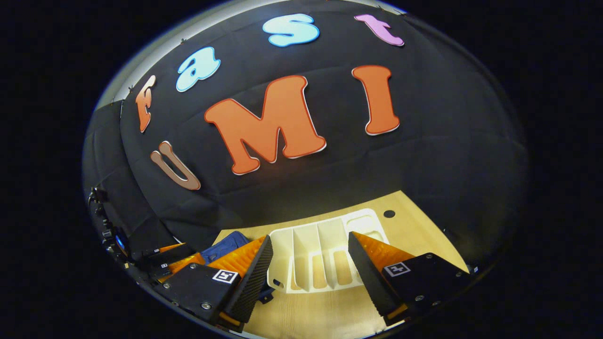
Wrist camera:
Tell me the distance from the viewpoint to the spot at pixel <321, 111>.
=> Approximately 43.2 centimeters
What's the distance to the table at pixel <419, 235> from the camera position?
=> Approximately 39.7 centimeters
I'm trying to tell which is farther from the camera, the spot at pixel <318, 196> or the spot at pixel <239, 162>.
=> The spot at pixel <318, 196>
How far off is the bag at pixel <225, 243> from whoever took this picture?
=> Approximately 53.9 centimeters
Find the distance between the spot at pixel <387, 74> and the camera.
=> Approximately 36.1 centimeters
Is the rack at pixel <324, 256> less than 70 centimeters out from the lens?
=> Yes
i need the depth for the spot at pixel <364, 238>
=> Approximately 11.9 centimeters
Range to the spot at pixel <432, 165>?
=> Approximately 54.0 centimeters
